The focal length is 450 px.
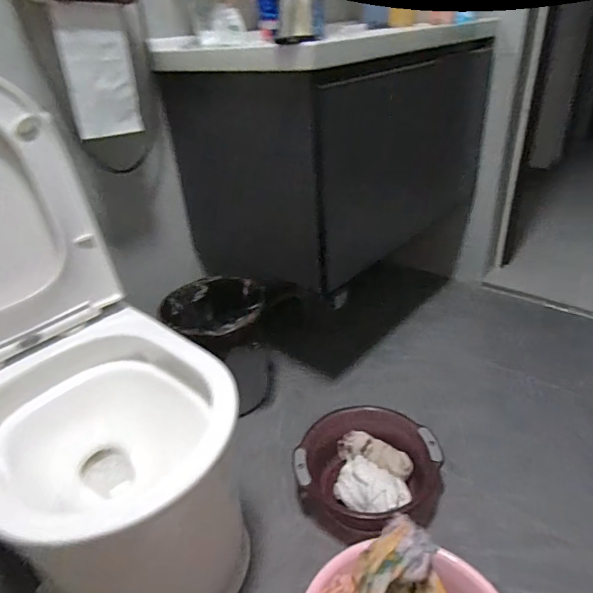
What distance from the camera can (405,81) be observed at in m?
1.084

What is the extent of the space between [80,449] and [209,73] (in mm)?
866

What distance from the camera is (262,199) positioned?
4.148 ft

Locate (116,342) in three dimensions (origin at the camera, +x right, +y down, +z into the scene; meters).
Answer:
(-0.333, 0.086, 0.831)

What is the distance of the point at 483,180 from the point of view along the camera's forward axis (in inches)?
57.29

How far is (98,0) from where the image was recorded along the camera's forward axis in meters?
0.806

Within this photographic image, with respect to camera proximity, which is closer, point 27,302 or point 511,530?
point 27,302

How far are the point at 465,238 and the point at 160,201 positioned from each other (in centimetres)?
101.1

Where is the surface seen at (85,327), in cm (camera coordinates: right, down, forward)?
(-39.4, 5.9, 83.8)

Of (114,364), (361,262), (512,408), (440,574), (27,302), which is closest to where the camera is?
(440,574)

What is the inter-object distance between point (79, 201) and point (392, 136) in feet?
2.472

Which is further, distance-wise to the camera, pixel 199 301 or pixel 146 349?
pixel 199 301

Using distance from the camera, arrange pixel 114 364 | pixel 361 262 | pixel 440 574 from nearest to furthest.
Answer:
pixel 440 574
pixel 114 364
pixel 361 262

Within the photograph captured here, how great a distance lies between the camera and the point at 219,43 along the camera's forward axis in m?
1.040

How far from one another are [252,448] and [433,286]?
782 millimetres

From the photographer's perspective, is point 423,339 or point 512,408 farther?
point 423,339

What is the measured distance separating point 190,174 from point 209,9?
39.0cm

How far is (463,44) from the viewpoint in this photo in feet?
3.805

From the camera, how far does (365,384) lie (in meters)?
1.210

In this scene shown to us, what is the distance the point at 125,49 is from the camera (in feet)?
2.870

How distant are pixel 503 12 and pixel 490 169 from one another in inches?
16.98

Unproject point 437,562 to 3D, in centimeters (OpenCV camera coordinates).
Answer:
(20.5, 38.8, 65.4)

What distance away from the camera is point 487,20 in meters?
1.188
